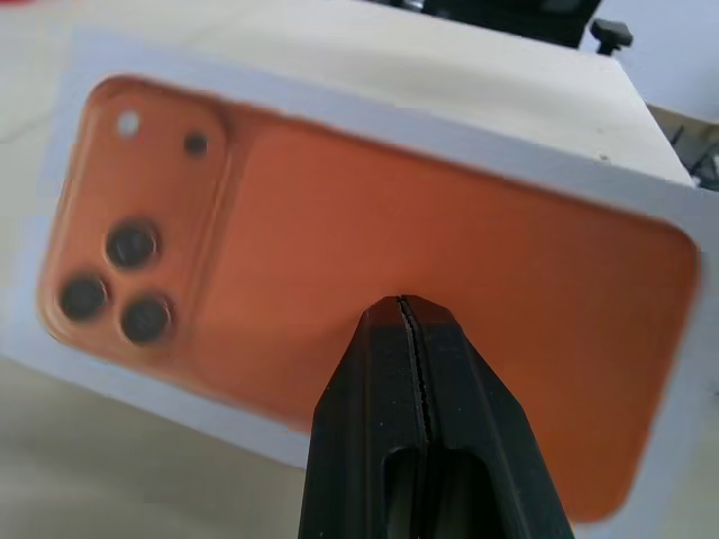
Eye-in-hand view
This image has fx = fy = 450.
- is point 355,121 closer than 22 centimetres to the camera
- yes
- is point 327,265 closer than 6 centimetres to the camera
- no
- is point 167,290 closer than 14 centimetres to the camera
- yes
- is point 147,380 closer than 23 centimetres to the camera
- yes
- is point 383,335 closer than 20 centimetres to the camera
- yes
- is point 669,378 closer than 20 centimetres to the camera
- yes
